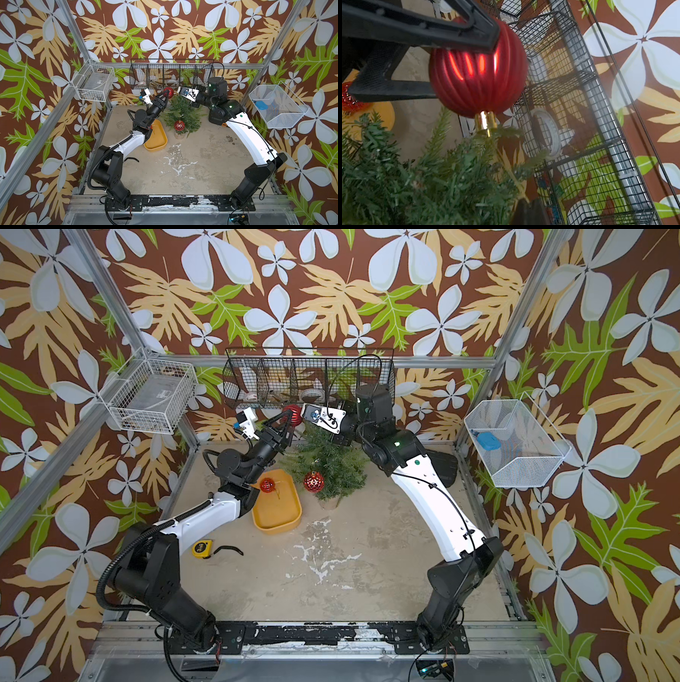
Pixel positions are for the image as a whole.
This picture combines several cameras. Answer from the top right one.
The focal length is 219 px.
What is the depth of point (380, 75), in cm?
14.1
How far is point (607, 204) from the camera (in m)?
0.417
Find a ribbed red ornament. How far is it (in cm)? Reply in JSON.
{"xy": [477, 75], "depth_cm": 10.8}
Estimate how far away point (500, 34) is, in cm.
11.5
